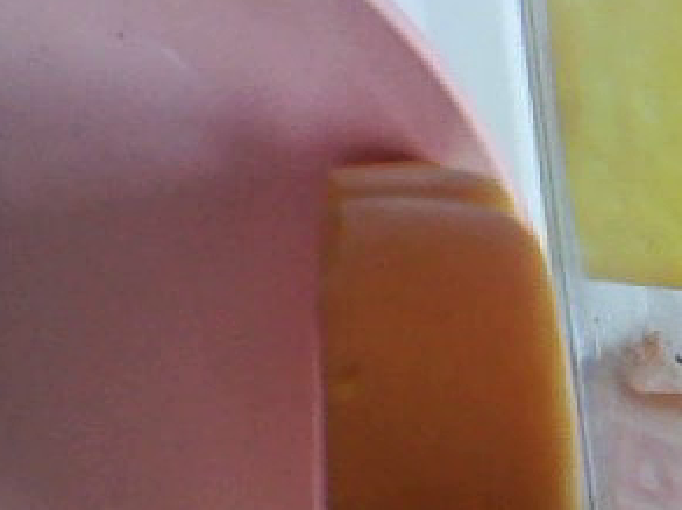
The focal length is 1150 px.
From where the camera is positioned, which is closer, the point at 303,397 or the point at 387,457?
the point at 387,457

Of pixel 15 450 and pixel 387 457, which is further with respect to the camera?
pixel 15 450

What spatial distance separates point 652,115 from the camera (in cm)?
24.4

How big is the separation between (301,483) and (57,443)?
0.051 m

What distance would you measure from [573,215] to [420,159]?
0.277 feet

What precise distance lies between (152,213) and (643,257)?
126mm

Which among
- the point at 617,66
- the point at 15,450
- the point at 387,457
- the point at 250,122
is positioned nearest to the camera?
the point at 387,457

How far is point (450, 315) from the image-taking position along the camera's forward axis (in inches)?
3.46

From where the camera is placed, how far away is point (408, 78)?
185mm

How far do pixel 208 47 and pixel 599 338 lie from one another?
0.465 ft

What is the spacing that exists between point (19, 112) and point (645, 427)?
0.172 meters

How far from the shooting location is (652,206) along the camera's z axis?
25.1 centimetres

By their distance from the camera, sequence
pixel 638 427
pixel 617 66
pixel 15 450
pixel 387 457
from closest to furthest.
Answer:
pixel 387 457 → pixel 15 450 → pixel 617 66 → pixel 638 427

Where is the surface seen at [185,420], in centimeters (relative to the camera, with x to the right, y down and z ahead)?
(-2.5, 2.6, 18.3)

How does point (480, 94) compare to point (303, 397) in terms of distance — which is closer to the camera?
point (303, 397)

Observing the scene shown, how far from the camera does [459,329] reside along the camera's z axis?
0.087 m

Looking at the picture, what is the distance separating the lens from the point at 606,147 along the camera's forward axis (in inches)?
10.08

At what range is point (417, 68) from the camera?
0.603ft

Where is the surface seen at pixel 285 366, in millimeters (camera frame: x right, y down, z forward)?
(-10, 19, 199)

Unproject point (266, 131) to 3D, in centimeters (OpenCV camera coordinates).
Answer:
(-1.2, -2.0, 18.6)

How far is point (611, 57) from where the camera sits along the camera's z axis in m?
0.249

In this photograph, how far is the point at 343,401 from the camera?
0.085 metres

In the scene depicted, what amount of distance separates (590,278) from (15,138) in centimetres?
15.4
